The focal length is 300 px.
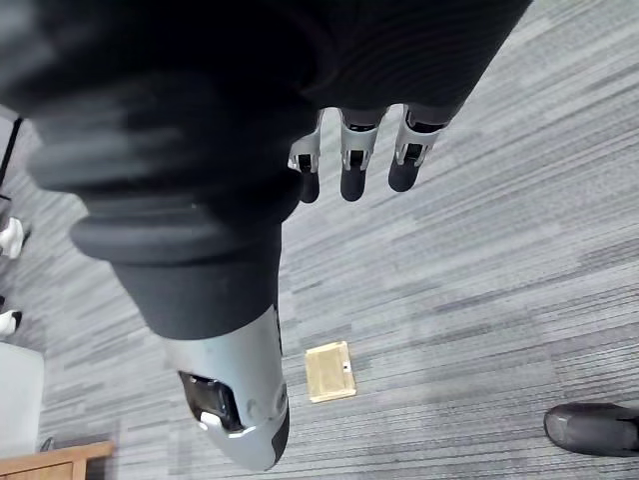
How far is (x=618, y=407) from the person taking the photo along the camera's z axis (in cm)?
43.8

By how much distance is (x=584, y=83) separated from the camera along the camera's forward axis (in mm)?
592

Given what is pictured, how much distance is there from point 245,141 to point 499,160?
738 millimetres

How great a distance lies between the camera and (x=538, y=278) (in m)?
0.545

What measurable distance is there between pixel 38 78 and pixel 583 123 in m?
0.808

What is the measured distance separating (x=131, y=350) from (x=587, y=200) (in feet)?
4.440

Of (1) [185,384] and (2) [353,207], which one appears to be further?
(2) [353,207]

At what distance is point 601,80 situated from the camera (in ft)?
1.889

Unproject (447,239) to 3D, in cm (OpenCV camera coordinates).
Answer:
(29.1, -2.6, 64.4)

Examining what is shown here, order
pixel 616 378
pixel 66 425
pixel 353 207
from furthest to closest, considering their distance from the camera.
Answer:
pixel 66 425
pixel 353 207
pixel 616 378

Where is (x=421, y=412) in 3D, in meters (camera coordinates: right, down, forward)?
(0.213, 0.310, 0.581)

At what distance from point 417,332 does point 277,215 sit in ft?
2.059

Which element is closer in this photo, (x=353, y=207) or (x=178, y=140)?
(x=178, y=140)

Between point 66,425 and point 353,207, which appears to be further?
point 66,425

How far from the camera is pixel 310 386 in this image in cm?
71.2

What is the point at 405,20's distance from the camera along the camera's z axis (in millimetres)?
49

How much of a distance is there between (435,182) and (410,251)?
170mm

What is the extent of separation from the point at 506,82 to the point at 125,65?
0.862 m

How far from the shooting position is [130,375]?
105.6cm

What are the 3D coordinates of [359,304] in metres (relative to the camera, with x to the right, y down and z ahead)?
(0.113, 0.123, 0.702)

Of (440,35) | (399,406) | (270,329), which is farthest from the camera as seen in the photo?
(399,406)

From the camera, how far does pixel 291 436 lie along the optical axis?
0.701 m

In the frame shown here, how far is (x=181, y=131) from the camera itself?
42 mm
